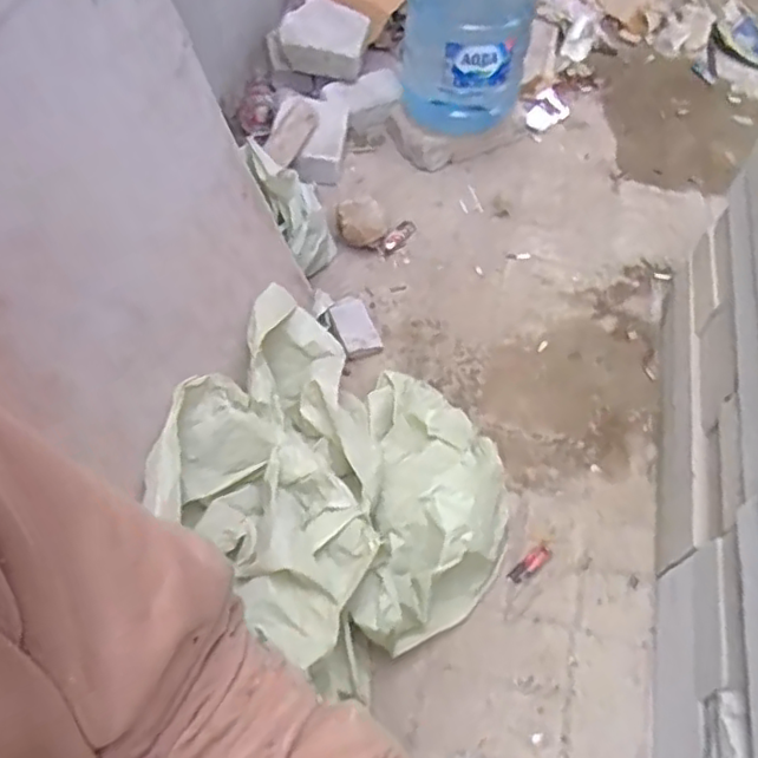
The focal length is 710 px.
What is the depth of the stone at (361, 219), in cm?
149.3
